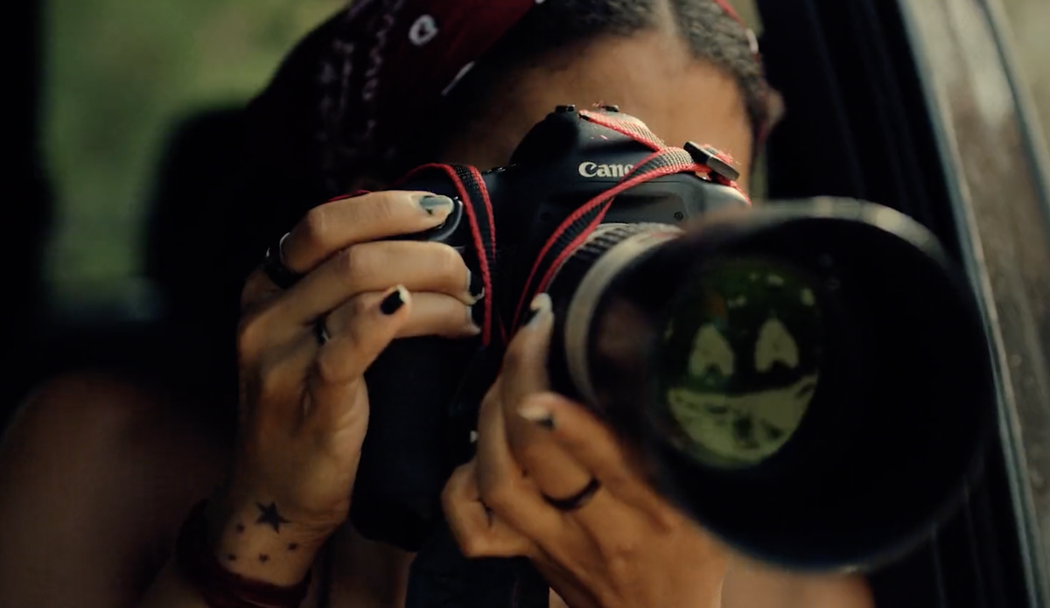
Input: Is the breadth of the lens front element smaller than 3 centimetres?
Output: No.
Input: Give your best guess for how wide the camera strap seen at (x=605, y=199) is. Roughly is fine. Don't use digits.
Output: Three centimetres.
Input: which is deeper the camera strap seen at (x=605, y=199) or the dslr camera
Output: The camera strap.
